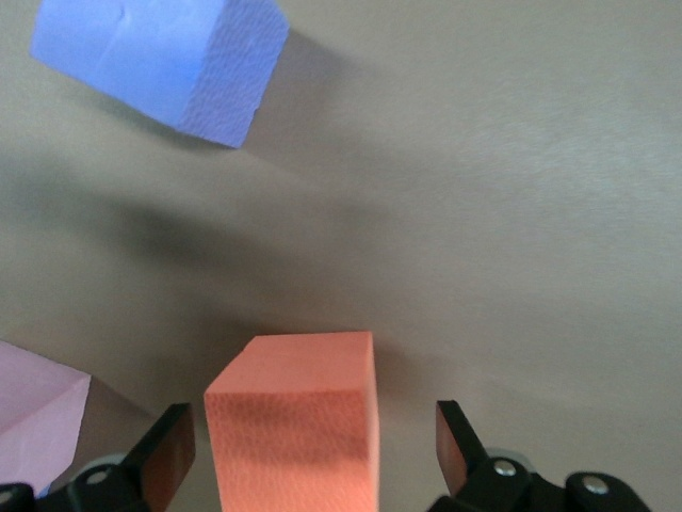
**How far forward must the end effector still travel before its fingertips draw level with the pink block located at (44, 394) (m)?**
0.033

**Range to the orange block located at (292, 415) (m)?**
0.141

**How much higher or lower than the tool line is the light blue block located at (190, 63), as seen by the wrist camera (m)? Positive means up.**
0.125

**Is the light blue block located at (190, 63) left or right of the gripper, and by how much (m)? Count left as positive.**
0.038

**teleop check: sideways distance from claw to the pink block located at (44, 394) (m)? Positive means left.**
0.133

